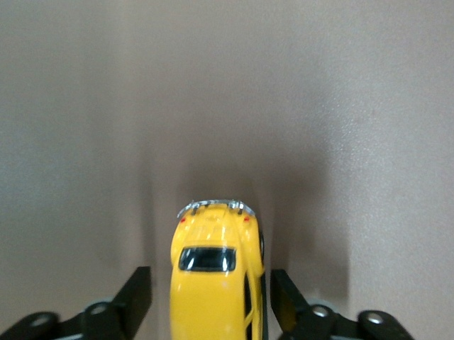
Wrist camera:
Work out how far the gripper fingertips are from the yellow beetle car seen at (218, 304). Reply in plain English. Measured from the fingertips, the yellow beetle car seen at (218, 304) is 5.8 cm away.
